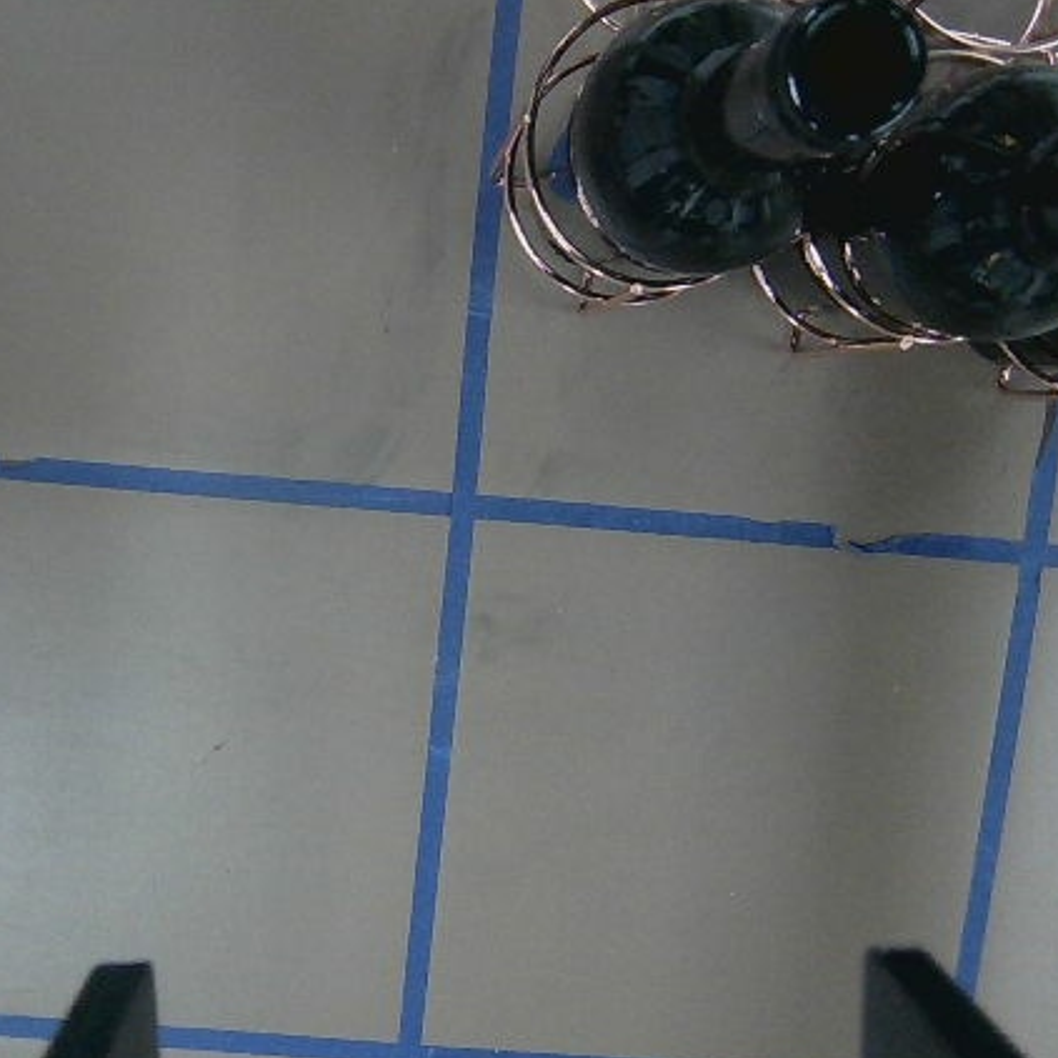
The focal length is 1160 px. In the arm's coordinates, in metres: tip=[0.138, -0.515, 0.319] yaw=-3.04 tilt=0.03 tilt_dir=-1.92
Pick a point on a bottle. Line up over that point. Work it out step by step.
Bottle: pixel (1001, 201)
Spot straight below the gripper: (436, 644)
Offset right in the picture: about 0.137 m
Offset up in the picture: about 0.136 m
Picture right, in the arm's axes = (cos(yaw), sin(yaw)) = (cos(-3.04), sin(-3.04)) = (-0.995, -0.101)
Picture up, in the arm's axes = (-sin(yaw), cos(yaw)) = (0.101, -0.995)
Move = offset right * picture right + offset up * picture up = 0.137 * (-0.995, -0.101) + 0.136 * (0.101, -0.995) = (-0.123, -0.149) m
Target = tip + move = (0.138, -0.515) + (-0.123, -0.149) = (0.015, -0.664) m
Distance to move = sqrt((-0.123)^2 + (-0.149)^2) = 0.193 m
Lined up already (within 0.02 m)? 0.193 >= 0.02, so no
